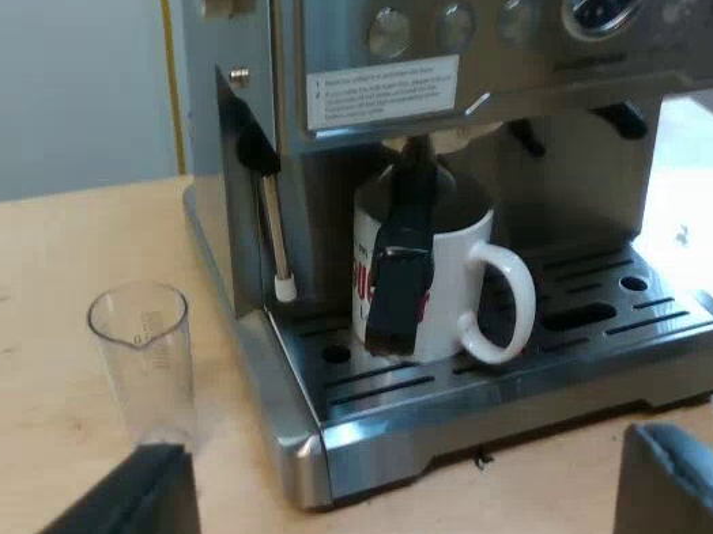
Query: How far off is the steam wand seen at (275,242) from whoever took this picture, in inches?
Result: The steam wand seen at (275,242) has a depth from the camera of 19.3 inches.
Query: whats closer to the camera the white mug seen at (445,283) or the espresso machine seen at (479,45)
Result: Checking the white mug seen at (445,283) against the espresso machine seen at (479,45), the one with less depth is the espresso machine.
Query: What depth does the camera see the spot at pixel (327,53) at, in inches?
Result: Seen from the camera, the spot at pixel (327,53) lies at a depth of 13.3 inches.
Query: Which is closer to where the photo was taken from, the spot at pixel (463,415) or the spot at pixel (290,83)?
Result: Looking at the spot at pixel (463,415) and the spot at pixel (290,83), the camera sits closer to the spot at pixel (290,83).
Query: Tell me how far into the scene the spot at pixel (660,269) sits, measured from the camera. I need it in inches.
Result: By my estimate, the spot at pixel (660,269) is 23.0 inches from the camera.
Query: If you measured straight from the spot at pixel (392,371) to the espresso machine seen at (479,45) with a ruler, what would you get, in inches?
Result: The distance of the spot at pixel (392,371) from the espresso machine seen at (479,45) is about 8.2 inches.
